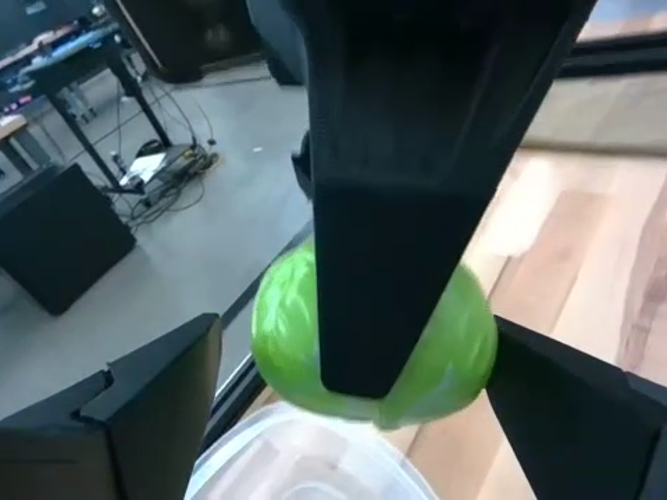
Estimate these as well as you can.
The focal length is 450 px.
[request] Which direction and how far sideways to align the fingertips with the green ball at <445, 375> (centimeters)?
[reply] right by 1.6
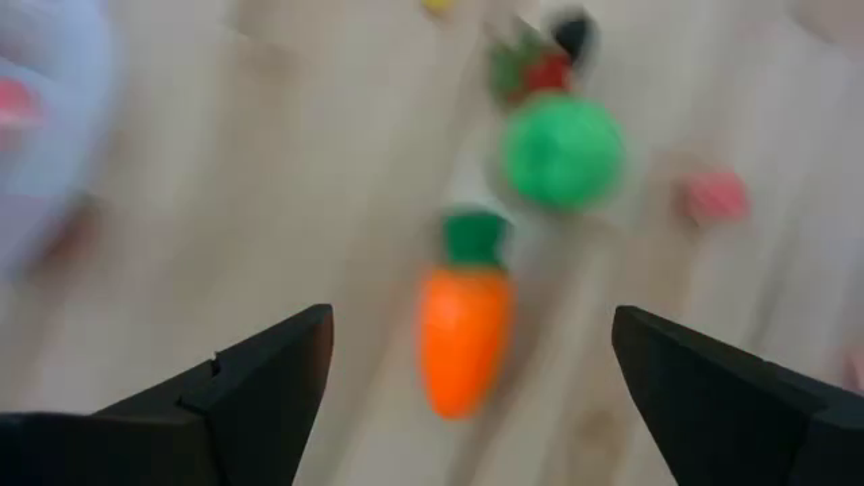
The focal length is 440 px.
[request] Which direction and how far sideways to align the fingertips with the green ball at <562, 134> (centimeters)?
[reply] right by 4.3
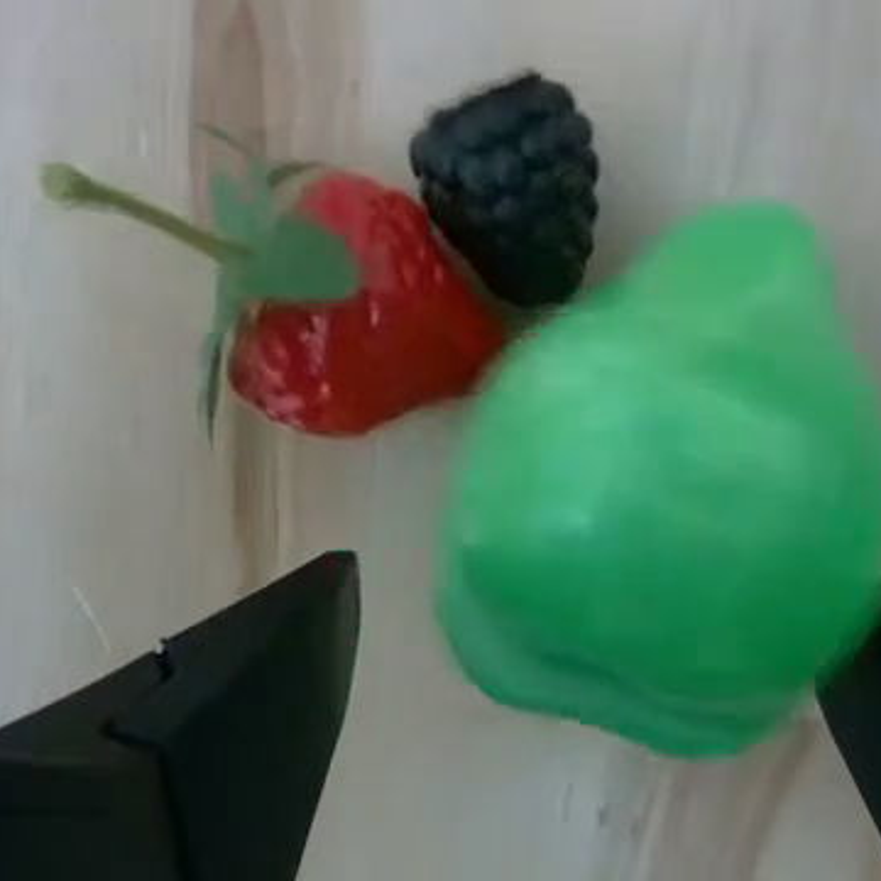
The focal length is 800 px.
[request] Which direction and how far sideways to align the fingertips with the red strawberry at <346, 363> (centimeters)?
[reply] left by 2.9
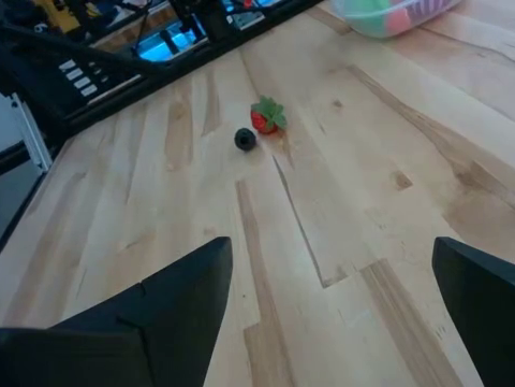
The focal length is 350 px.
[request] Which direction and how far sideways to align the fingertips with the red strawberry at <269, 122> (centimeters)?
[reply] left by 5.4
